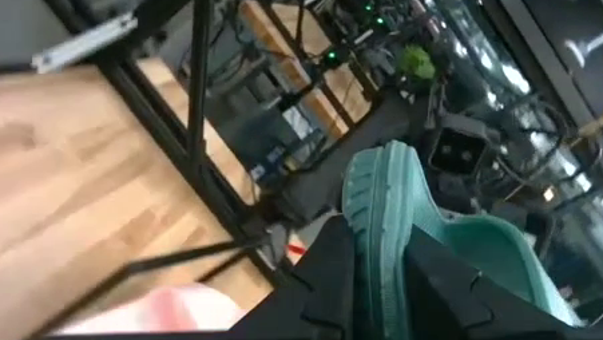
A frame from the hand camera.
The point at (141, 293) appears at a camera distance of 0.55 m.
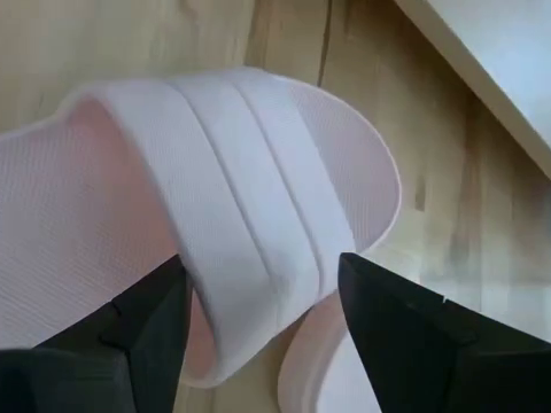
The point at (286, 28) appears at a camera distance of 0.19 m.
